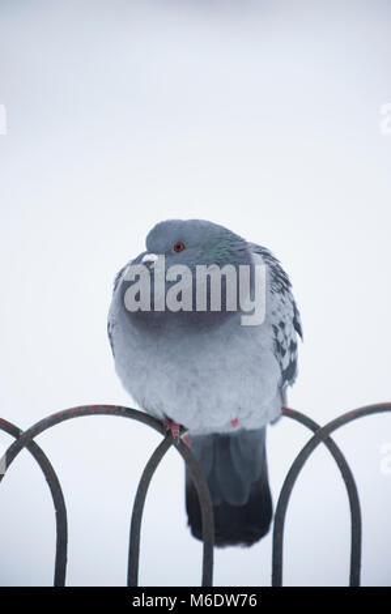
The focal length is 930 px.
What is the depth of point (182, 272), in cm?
68.8
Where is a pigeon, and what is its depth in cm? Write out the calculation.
Position in the image: (209, 361)
Opposite edges: (181, 220), (246, 544)
Span in pixels = sqrt((246 - 181)**2 + (544 - 220)**2) = 330 px
Real span ~ 25.0 cm
Depth = focal length * real span / span in pixels = 930 * 25.0 / 330 = 70.5 cm
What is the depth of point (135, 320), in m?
0.695
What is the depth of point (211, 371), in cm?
68.5
